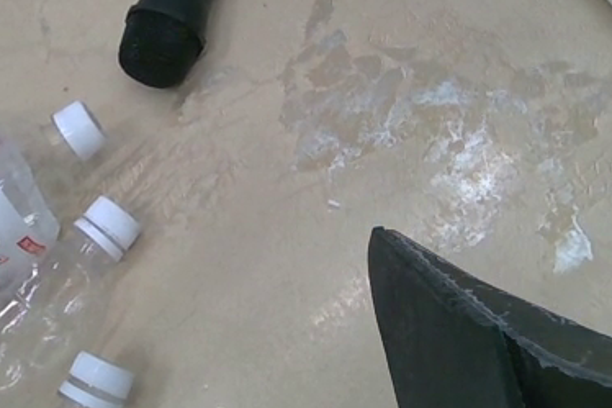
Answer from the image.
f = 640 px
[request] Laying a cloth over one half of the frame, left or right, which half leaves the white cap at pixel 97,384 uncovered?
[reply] Right.
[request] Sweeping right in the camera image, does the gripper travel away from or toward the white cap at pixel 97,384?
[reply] Away from.
